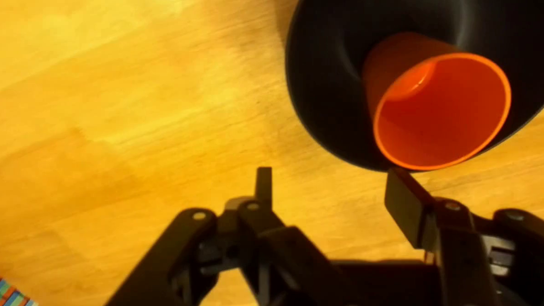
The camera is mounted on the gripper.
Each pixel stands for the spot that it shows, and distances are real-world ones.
[request] Estimate the distance that separates pixel (293,29) and pixel (266,4). Reply in plain English.
[reply] Roughly 3.0 inches.
[request] Camera distance of pixel (293,29)? Reply in plain English.
[reply] Its depth is about 7.5 inches.
[request] Estimate the camera's range to pixel (420,16). Reply in plain English.
[reply] It's roughly 9.7 inches from the lens.
[request] How much distance separates the camera from pixel (35,63)? Reply in plain English.
[reply] Looks like 11.4 inches.
[request] What distance is pixel (266,4) from the camera at? Reply in plain English.
[reply] About 9.9 inches.
[request] What's the distance to pixel (122,88) from the camera position? Reply in plain English.
[reply] 11.8 inches or so.
[request] What's the distance from my viewpoint to pixel (173,120)? Reply in plain English.
[reply] 12.4 inches or so.
